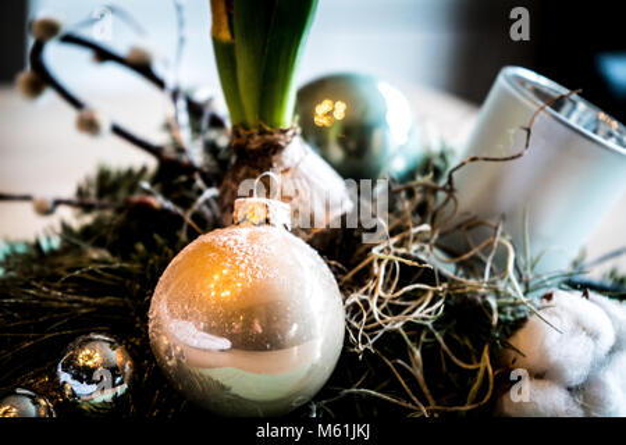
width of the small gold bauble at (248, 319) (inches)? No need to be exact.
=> 2 inches
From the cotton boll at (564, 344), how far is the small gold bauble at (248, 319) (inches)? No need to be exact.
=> 4 inches
